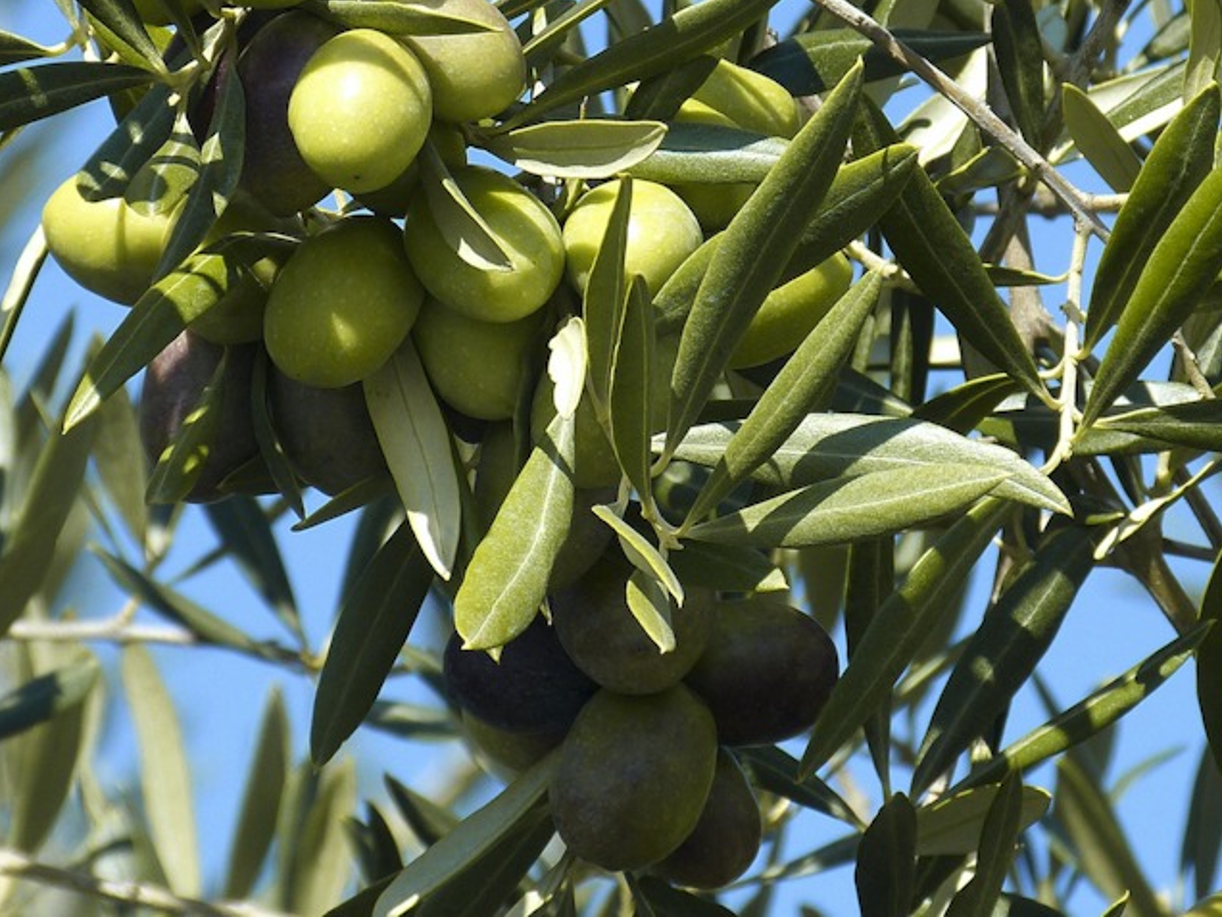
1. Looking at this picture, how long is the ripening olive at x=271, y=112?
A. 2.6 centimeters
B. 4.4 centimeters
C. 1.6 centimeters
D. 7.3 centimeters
A. 2.6 centimeters
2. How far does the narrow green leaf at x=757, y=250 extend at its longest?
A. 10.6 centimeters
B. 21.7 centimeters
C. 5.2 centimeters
C. 5.2 centimeters
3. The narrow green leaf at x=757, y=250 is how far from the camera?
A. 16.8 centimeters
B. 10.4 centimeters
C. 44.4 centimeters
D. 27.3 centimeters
C. 44.4 centimeters
